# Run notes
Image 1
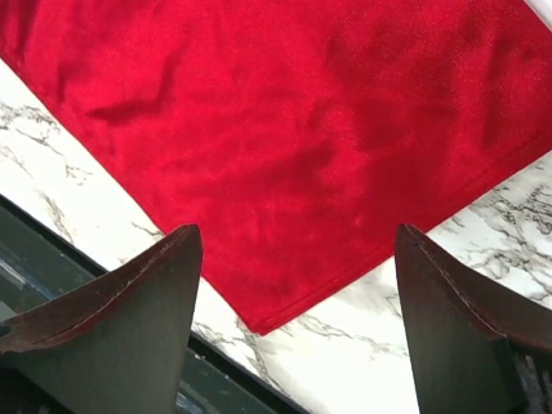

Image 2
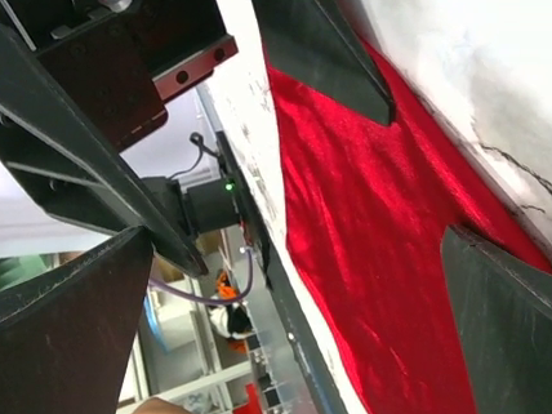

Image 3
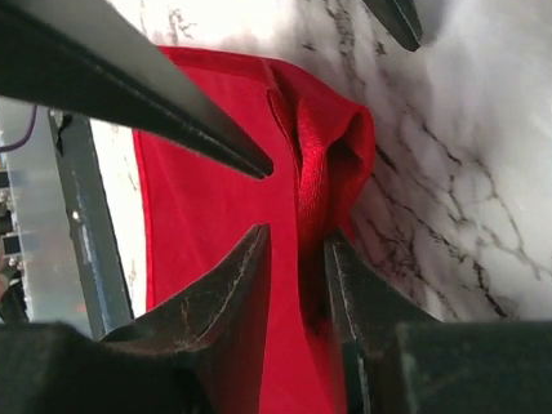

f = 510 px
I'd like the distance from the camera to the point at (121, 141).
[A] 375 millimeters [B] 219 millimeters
[A] 375 millimeters

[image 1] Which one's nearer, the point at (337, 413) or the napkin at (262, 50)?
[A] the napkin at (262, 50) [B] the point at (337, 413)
[A] the napkin at (262, 50)

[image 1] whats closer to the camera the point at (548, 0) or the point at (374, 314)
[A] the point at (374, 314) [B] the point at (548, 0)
[B] the point at (548, 0)

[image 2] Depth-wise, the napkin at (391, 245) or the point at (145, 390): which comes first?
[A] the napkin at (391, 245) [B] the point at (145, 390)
[A] the napkin at (391, 245)

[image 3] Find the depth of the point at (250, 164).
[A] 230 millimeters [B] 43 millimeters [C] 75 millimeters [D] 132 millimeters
[D] 132 millimeters

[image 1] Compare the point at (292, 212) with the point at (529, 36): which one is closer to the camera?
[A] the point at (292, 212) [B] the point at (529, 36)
[B] the point at (529, 36)

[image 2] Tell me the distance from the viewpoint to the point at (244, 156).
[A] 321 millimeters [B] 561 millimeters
[B] 561 millimeters

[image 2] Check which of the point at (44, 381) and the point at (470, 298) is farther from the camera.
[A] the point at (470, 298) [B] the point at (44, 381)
[A] the point at (470, 298)

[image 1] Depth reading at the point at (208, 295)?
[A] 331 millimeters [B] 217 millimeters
[A] 331 millimeters

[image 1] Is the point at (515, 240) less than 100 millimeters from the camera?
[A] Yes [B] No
[B] No

